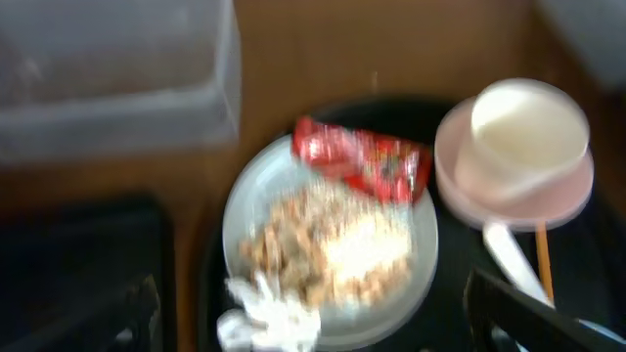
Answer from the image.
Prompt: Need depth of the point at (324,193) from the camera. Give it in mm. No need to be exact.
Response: 297mm

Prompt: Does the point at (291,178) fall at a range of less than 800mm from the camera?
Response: Yes

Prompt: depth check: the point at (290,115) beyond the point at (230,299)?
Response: Yes

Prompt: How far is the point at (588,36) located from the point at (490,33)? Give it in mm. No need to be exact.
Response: 97mm

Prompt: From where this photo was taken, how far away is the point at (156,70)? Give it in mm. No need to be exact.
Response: 385mm

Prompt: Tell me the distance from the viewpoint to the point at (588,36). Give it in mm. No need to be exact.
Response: 347mm

